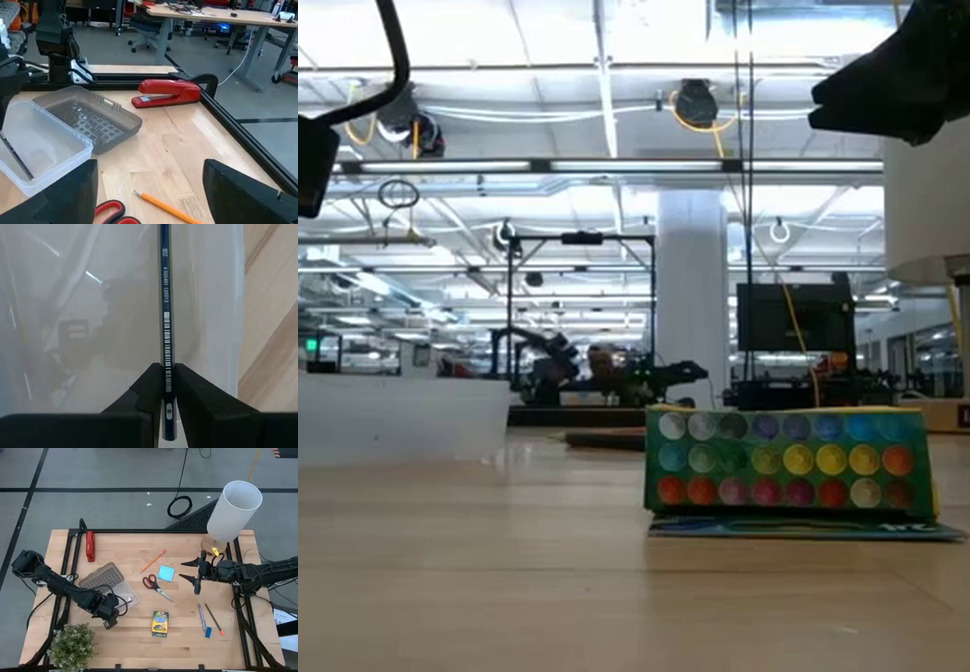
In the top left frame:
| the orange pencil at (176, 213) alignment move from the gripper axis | 6.2 centimeters right, 19.2 centimeters down. |
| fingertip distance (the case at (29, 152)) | 37.7 centimeters. |
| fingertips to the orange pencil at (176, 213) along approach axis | 20.2 centimeters. |
